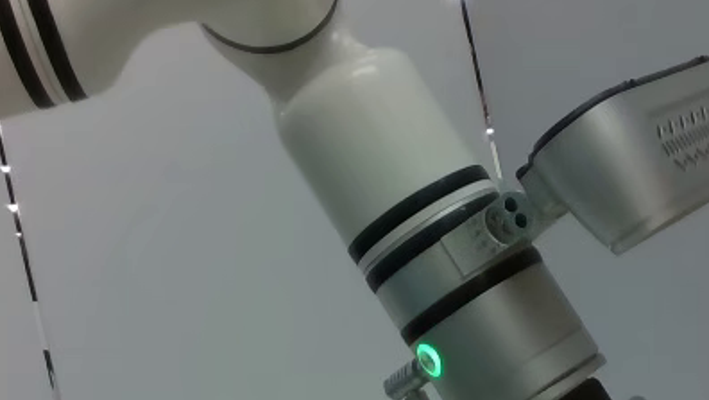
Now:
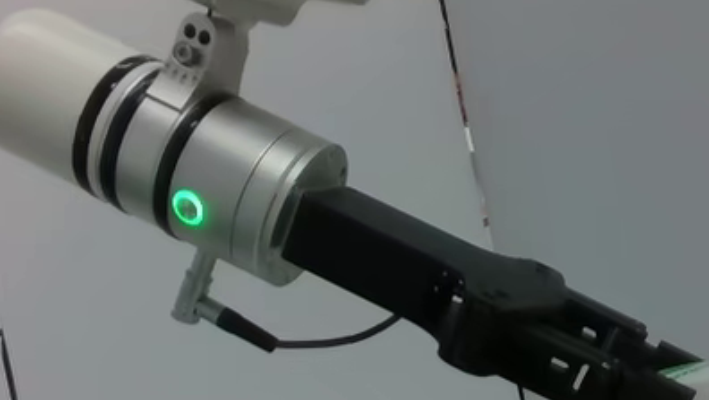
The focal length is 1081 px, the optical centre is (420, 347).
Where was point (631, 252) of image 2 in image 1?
[658, 270]
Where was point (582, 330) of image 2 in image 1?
moved
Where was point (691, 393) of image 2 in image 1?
moved
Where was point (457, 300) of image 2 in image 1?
moved
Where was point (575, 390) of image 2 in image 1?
moved
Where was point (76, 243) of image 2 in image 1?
[120, 267]
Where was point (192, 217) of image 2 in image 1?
moved
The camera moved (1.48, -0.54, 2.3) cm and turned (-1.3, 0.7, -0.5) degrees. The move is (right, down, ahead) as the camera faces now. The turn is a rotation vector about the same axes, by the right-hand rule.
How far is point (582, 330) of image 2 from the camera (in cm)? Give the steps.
Match in image 1: it moved, so can't triangulate
Depth ≈ 39.1 cm
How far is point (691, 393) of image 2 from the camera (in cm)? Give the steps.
Match in image 1: it moved, so can't triangulate
Depth ≈ 36.7 cm
